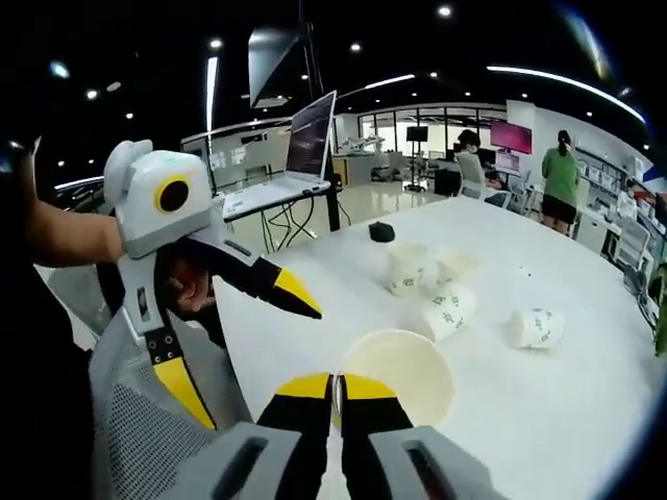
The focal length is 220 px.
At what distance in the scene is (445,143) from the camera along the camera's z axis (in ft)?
13.448

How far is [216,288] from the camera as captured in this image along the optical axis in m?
0.448

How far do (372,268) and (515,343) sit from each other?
316mm

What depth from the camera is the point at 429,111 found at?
4.021 m

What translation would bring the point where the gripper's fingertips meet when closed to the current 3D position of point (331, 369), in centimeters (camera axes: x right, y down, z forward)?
(-1.5, 7.4, 13.5)

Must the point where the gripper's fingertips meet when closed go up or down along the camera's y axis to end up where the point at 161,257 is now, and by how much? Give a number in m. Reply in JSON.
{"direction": "up", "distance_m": 0.064}

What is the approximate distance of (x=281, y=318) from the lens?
35.3 centimetres

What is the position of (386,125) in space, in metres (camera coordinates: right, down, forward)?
(1.365, -3.828, 4.820)

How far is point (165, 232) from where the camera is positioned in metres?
0.122

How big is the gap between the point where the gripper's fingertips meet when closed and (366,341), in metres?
0.014

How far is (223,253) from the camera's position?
164 millimetres

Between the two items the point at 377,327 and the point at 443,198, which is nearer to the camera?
the point at 377,327

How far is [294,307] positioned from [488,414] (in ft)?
0.833

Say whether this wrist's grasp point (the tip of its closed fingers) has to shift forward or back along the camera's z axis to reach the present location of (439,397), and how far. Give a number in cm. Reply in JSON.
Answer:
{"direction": "back", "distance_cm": 2.5}

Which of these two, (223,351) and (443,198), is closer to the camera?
(223,351)

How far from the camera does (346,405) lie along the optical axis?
0.250 feet

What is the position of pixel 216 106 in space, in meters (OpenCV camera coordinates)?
(-2.671, -3.667, 3.383)

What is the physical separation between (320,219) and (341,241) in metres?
2.497

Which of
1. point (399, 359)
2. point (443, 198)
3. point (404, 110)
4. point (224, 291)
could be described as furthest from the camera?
point (404, 110)

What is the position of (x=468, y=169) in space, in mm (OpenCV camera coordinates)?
(1299, -973, 1685)

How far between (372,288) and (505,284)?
0.964 ft

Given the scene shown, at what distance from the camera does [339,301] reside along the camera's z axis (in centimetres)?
37.9

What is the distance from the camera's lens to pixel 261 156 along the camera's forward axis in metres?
4.920

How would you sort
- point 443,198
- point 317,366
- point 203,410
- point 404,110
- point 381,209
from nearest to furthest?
point 203,410, point 317,366, point 381,209, point 443,198, point 404,110

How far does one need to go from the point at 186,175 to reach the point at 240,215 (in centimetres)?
35.5

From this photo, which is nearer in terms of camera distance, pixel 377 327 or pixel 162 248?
pixel 162 248

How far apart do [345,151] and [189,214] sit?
211.81 inches
